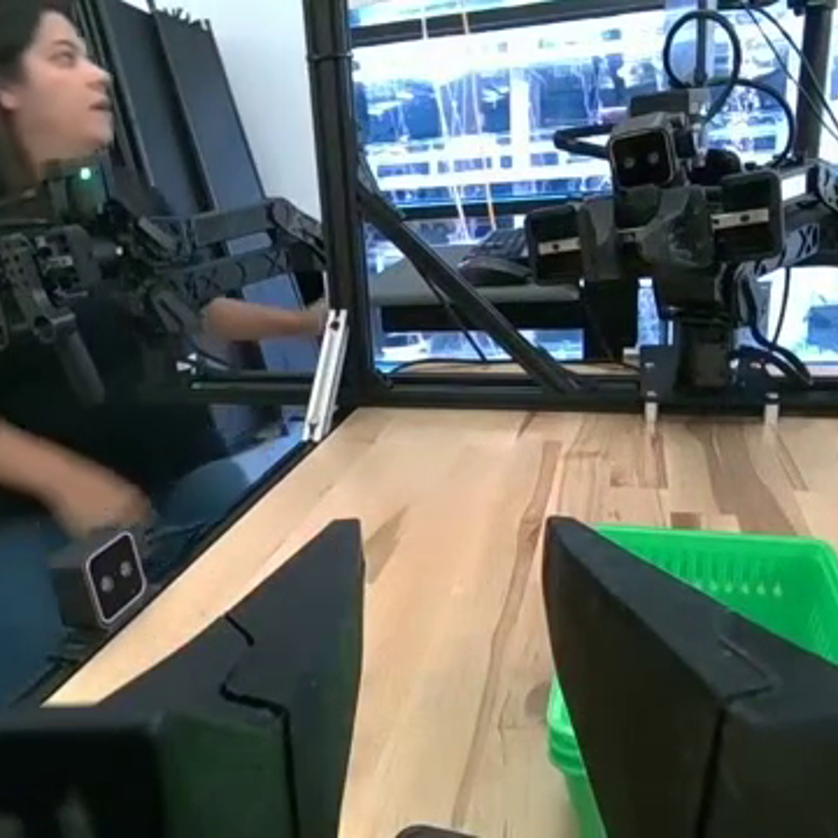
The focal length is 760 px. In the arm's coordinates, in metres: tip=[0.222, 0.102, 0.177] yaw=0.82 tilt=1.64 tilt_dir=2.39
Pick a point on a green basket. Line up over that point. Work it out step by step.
Green basket: pixel (776, 578)
Spot straight below the gripper: below the image
Offset right in the image ≈ 0.178 m
Offset up in the image ≈ 0.243 m
Image right, in the arm's axes = (cos(yaw), sin(yaw)) = (cos(0.82), sin(0.82)) = (0.682, 0.731)
Image up, in the arm's axes = (-sin(yaw), cos(yaw)) = (-0.731, 0.682)
Move = offset right · image right + offset up · image up = 0.178 · (0.682, 0.731) + 0.243 · (-0.731, 0.682) = (-0.056, 0.296) m
Target = tip + move = (0.222, 0.102) + (-0.056, 0.296) = (0.166, 0.398) m
Length of the move = √((-0.056)² + 0.296²) = 0.301 m
Lined up before moving (within 0.02 m)? 0.301 ≥ 0.02, so no
